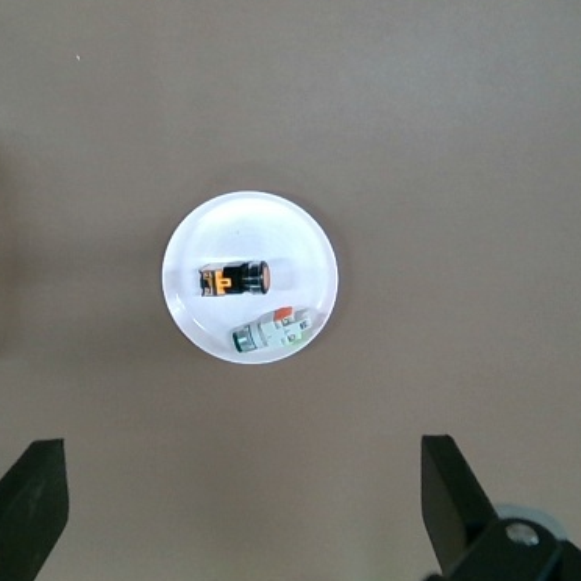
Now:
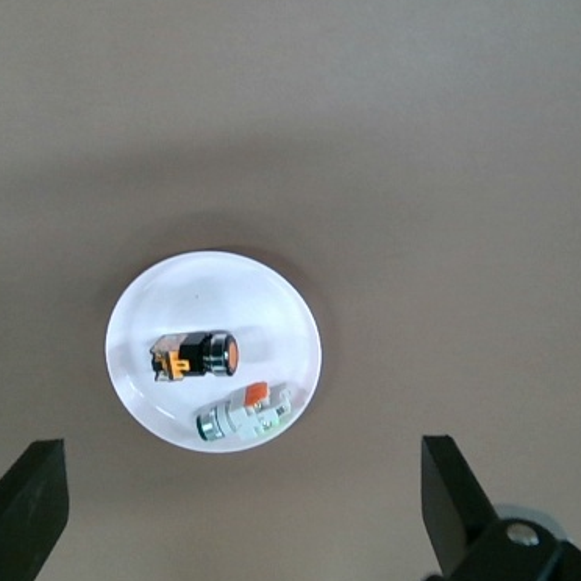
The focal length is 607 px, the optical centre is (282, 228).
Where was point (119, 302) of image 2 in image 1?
[175, 233]
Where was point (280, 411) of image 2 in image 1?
[303, 325]
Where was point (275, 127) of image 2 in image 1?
[307, 95]
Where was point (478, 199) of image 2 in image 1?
[468, 158]
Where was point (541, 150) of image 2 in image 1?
[518, 120]
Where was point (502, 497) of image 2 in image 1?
[487, 417]
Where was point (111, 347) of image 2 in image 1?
[166, 271]
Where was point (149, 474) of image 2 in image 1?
[189, 386]
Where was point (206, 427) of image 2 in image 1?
[241, 340]
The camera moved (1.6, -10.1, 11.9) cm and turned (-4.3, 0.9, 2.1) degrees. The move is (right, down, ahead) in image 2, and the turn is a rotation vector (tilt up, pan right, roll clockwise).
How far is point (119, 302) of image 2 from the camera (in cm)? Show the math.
Match in image 1: (175, 233)
Lens distortion: small
Without the rotation = (175, 233) rotated by (4.3, -0.9, -2.1) degrees = (164, 191)
Parallax in y = 191 - 302 = -111 px
Pixels from centre = 191 - 228 = -37 px
Depth = (focal length · move down - pixels from centre · move ahead) / parallax = (607 · (-10.1) - (-37) · 11.9) / (-111) = (-6130.7 - (-440.3)) / (-111) = -5690.4 / (-111) = 51.3 cm
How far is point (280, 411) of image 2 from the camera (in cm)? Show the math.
Match in image 1: (303, 325)
Lens distortion: small
Without the rotation = (303, 325) rotated by (4.3, -0.9, -2.1) degrees = (296, 278)
Parallax in y = 278 - 411 = -133 px
Pixels from centre = 278 - 228 = 50 px
Depth = (focal length · move down - pixels from centre · move ahead) / parallax = (607 · (-10.1) - 50 · 11.9) / (-133) = (-6130.7 - 595) / (-133) = -6725.7 / (-133) = 50.6 cm
